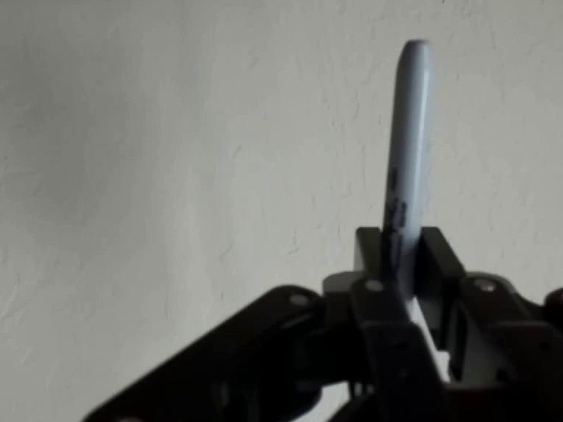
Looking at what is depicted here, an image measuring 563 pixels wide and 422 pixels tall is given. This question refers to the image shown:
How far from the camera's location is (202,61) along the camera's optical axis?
271 millimetres

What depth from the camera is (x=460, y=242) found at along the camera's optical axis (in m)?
0.321

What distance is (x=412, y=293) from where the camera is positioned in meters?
0.159

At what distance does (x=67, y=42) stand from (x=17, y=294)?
12.4cm

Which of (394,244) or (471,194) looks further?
(471,194)

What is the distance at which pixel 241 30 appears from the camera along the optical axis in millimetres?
273

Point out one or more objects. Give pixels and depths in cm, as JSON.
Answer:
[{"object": "black marker", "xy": [411, 129], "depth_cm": 14.1}]

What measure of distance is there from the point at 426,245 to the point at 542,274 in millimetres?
228

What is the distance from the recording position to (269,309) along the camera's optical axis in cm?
11.6

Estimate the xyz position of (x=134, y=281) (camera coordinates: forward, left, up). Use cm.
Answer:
(27.8, 7.5, -3.6)

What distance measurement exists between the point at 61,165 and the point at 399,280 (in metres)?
0.183

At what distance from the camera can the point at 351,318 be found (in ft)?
0.398

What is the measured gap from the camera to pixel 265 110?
28.1 cm

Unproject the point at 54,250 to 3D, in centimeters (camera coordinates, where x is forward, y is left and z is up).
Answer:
(26.7, 11.1, -1.9)

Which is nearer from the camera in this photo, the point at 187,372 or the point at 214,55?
the point at 187,372

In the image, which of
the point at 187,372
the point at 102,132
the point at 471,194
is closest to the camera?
the point at 187,372

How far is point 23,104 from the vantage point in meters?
0.254

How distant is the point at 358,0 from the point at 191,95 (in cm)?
10.3
